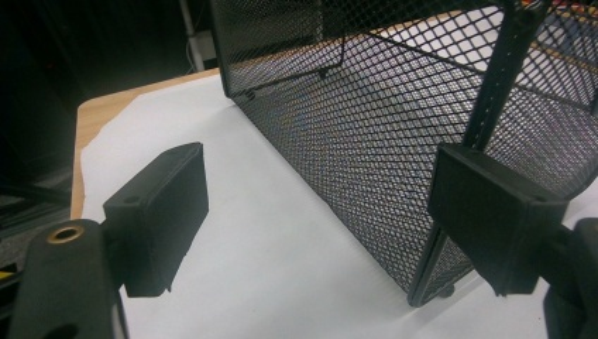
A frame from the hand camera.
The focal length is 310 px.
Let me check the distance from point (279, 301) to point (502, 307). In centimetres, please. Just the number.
12.7
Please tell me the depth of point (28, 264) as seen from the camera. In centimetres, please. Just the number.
5.8
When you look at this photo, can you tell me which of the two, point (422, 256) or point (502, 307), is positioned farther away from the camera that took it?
point (502, 307)
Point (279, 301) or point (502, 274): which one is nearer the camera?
point (502, 274)
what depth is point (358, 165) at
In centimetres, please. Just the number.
17.2
